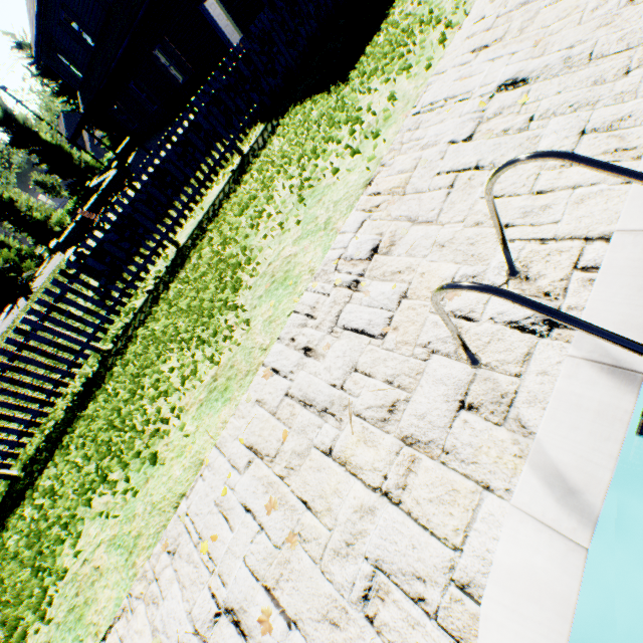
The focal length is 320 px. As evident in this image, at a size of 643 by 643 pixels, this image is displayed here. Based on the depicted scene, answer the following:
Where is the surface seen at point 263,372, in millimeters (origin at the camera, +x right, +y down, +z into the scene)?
(-579, 508, 3221)

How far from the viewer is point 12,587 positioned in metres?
4.09

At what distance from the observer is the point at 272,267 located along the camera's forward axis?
4238 millimetres

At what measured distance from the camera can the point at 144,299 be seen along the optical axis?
6.70 m

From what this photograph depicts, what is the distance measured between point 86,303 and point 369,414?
10.4m

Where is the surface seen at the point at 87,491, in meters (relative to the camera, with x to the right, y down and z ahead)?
(-3.07, 2.23, 4.22)

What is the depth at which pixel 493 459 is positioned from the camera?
5.73 ft

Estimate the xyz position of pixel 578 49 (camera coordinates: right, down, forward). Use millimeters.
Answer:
(2260, -2392, 2830)

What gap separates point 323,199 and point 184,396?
3.12 metres

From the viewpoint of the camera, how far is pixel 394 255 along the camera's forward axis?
2938 mm

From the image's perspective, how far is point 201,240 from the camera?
20.7ft

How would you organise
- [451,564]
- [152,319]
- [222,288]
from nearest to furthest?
[451,564] → [222,288] → [152,319]

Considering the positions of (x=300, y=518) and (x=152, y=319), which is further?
(x=152, y=319)

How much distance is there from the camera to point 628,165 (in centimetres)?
208

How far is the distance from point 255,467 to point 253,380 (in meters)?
0.86

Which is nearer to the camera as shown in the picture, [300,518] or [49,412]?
[300,518]

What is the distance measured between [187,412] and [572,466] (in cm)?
360

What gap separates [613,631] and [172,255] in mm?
8267

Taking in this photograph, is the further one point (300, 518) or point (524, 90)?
point (524, 90)

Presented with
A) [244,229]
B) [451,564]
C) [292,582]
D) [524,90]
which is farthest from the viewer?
[244,229]

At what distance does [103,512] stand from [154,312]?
3.19 metres

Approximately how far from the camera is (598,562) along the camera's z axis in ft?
9.87

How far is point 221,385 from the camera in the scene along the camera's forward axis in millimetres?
3648
